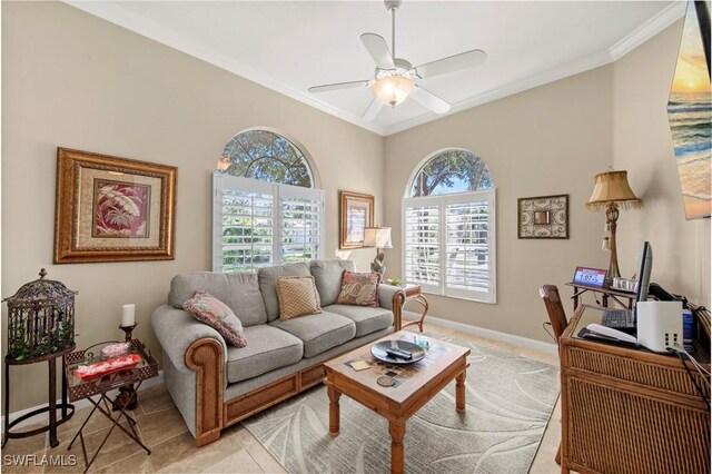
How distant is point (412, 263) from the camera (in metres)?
4.50

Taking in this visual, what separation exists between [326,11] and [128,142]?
6.44ft

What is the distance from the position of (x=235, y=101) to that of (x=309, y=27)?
113cm

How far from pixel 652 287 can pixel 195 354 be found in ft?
8.50

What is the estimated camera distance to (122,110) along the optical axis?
2.37m

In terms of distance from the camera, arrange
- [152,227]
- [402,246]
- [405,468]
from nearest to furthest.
[405,468]
[152,227]
[402,246]

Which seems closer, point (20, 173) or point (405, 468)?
point (405, 468)

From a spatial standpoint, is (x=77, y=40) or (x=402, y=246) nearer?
(x=77, y=40)

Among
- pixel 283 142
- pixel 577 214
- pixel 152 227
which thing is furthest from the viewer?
pixel 283 142

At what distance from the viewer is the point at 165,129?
2.60 metres

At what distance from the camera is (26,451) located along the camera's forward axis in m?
1.72

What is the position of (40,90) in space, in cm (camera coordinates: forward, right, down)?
(204, -224, -104)

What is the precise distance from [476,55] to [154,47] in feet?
8.89

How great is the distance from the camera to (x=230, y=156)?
3.16 meters

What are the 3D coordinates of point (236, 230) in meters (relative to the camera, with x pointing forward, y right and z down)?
(3.09, -1.29, -0.07)

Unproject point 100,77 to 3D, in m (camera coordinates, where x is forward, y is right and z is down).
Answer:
(2.28, -2.03, -1.27)

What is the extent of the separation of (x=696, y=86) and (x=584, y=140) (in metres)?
1.99

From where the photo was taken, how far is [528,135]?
3.37 meters

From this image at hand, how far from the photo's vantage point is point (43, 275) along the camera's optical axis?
5.83 ft

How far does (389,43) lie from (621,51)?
7.09 ft

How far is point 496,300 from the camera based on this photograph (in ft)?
11.8

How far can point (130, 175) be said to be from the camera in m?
2.40

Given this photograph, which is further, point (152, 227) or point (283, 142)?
point (283, 142)
